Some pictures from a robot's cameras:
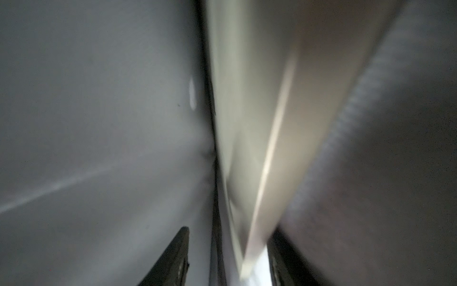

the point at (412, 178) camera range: 1 in
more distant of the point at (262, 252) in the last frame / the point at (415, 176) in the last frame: the point at (262, 252) in the last frame
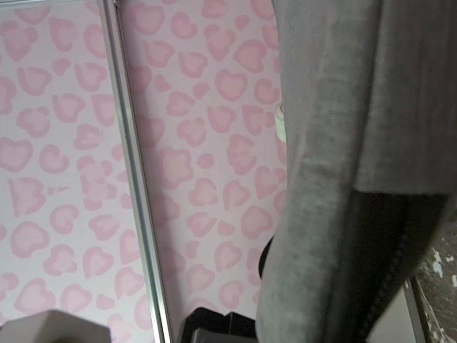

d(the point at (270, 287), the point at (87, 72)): 31 in
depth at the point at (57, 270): 32 in
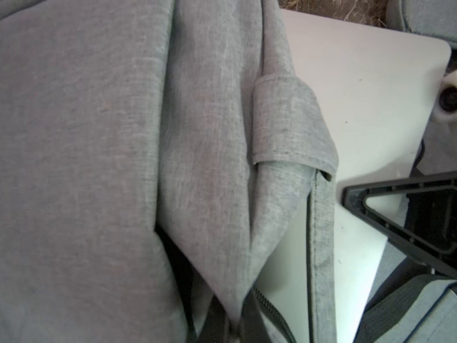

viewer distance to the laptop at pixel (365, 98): 6 in
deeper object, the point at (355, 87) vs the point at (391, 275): the point at (391, 275)
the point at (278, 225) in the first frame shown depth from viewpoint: 4 in
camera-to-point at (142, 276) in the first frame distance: 5 in
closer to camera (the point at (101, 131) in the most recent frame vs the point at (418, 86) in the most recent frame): the point at (101, 131) in the most recent frame
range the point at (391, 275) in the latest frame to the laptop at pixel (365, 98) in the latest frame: 8 in
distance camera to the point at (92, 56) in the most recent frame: 4 in
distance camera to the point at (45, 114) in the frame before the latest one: 32 in
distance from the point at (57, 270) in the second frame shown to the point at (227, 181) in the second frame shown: 15 in
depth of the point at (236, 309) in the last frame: 3 in
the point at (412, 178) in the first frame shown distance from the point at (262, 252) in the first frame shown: 4 in
